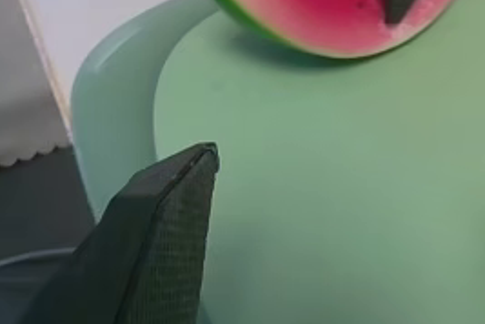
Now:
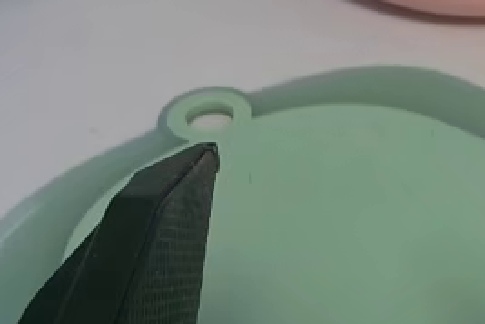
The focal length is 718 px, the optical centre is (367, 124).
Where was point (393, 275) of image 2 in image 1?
[472, 119]
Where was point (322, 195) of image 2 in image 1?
[407, 44]
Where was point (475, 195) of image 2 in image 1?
out of view
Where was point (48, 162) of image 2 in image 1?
out of view
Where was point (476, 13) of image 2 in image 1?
out of view
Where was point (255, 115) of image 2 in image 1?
out of view
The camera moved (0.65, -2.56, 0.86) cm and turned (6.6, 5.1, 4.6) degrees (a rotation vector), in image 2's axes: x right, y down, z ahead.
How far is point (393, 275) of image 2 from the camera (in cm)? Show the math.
Same point in image 1: (472, 119)
Lens distortion: small
With the camera's turn undone = (472, 119) rotated by (-6.6, -5.1, -4.6) degrees = (410, 196)
Shift in y = 196 - 275 = -79 px
Pixels from centre = 196 - 124 = 72 px
Depth = (focal length * move down - pixels from centre * move ahead) / shift = (718 * (-2.56) - 72 * 0.86) / (-79) = (-1838.08 - 61.92) / (-79) = -1900 / (-79) = 24.1 cm
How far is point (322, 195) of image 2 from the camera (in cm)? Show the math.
Same point in image 1: (407, 44)
Lens distortion: small
With the camera's turn undone = (407, 44) rotated by (-6.6, -5.1, -4.6) degrees = (340, 127)
Shift in y = 127 - 195 = -68 px
Pixels from centre = 127 - 124 = 3 px
Depth = (focal length * move down - pixels from centre * move ahead) / shift = (718 * (-2.56) - 3 * 0.86) / (-68) = (-1838.08 - 2.58) / (-68) = -1840.66 / (-68) = 27.1 cm
